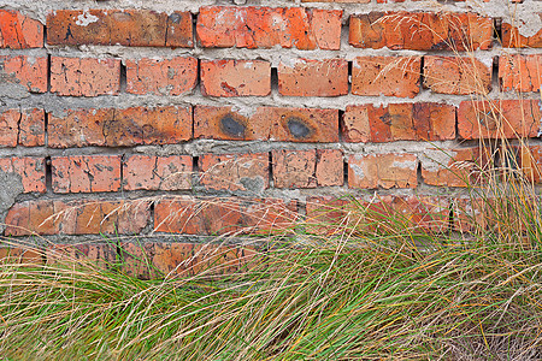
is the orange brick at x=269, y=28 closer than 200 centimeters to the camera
yes
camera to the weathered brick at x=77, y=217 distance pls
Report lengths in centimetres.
107.4
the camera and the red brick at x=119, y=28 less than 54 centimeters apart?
no
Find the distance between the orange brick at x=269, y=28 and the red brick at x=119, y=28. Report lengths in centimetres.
25.9
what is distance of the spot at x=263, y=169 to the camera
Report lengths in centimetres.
108.0
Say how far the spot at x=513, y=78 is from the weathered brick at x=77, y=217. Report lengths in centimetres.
80.5
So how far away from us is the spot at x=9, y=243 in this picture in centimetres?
103.8
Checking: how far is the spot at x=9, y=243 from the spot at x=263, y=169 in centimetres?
45.2
